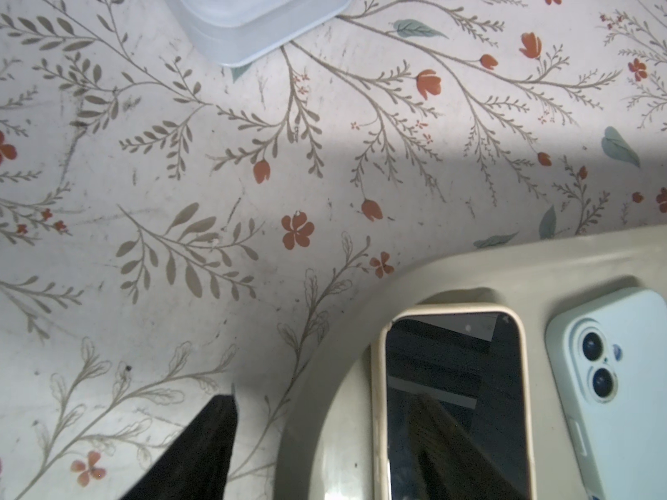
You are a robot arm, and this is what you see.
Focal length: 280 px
What's the distance from my viewpoint to the surface at (255, 483)? A rough figure will do.
12cm

What's the distance from my viewpoint to the surface at (421, 428)? A rough figure will do.
8cm

What's the distance from my viewpoint to the surface at (23, 141)? A rough figure will do.
11cm

What's the distance from my viewpoint to the surface at (51, 414)? A rough figure will do.
11cm

What's the distance from my viewpoint to the surface at (94, 113)? A rough figure will do.
12cm

What's the distance from my viewpoint to the surface at (99, 121)? A rough figure will do.
12cm

